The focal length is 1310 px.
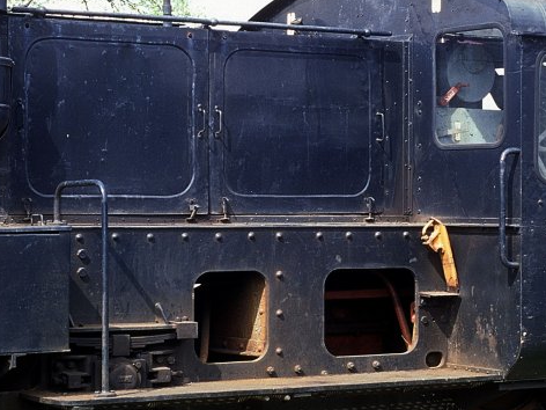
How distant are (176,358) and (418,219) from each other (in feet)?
6.01

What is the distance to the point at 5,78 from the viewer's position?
6953 millimetres

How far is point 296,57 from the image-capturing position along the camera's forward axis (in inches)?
317

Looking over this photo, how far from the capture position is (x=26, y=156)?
722 cm

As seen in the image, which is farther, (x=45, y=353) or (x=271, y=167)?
(x=271, y=167)

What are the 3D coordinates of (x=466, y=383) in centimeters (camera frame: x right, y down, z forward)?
(114, 105, 765)

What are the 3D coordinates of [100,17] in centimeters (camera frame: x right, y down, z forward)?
(-97, -105, 738)

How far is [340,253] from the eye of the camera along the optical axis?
7.60 metres

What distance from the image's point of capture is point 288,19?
890 cm

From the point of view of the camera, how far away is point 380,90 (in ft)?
27.1

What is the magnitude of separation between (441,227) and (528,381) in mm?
1057

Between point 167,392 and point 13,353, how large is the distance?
0.86 metres

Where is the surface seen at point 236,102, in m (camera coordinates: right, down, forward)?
(-0.22, -0.61, 7.83)

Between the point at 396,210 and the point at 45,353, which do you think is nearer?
the point at 45,353

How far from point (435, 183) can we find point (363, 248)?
2.22ft

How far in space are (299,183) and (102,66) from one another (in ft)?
4.60

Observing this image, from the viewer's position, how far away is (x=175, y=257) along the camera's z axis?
23.7ft

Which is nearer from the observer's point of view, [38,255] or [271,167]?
[38,255]

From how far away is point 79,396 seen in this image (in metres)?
6.65

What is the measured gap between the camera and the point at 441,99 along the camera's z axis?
26.4 ft

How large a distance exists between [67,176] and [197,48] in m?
1.11
